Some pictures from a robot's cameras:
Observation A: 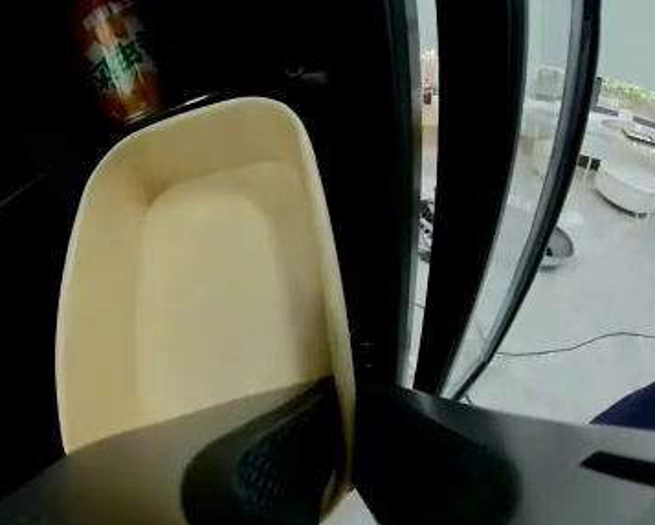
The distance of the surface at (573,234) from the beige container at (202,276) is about 170 centimeters.
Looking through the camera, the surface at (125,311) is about 14 centimeters away.
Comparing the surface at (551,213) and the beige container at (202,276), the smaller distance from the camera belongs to the beige container at (202,276).
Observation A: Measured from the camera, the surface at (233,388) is 13 centimeters away.
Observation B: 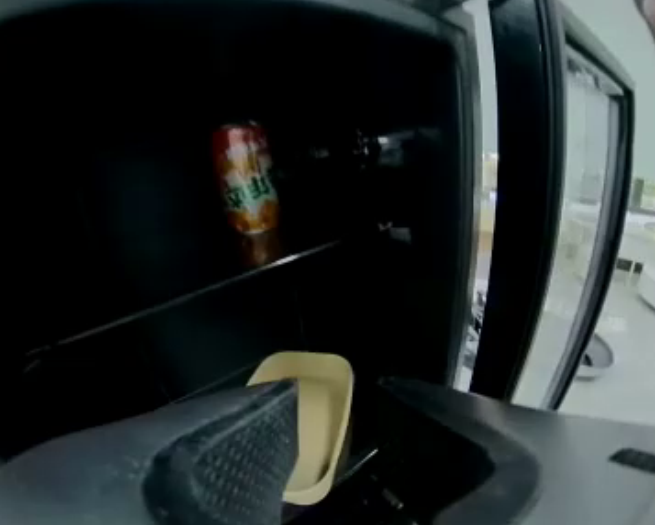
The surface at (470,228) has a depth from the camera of 21 centimeters.
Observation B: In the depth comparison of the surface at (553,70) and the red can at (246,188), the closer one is the surface at (553,70).
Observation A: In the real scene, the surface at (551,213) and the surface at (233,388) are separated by 55 centimeters, point to point.
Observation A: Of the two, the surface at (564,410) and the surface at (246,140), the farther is the surface at (564,410).
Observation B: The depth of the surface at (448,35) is 14 centimeters.
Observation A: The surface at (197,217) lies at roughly 15 centimeters from the camera.
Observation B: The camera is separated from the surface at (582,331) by 41 centimeters.
